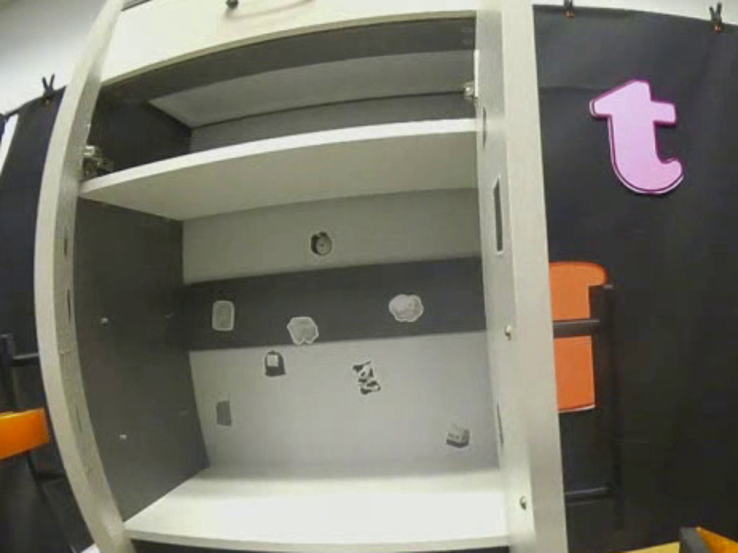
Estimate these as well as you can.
- The point at (528, 427): more than 0.1m from the lens or not? Format: JSON
- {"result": false}
- What's the distance to the point at (542, 228) from the camera position? [m] Format: JSON
- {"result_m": 0.08}
- Guess how far the point at (690, 496) is from the lens. [m] Format: JSON
- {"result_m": 0.33}
- If you stretched a string from the pale shoe cabinet located at (310, 169) straight to the point at (235, 384), how long would it be? [m] Format: JSON
- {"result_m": 0.15}
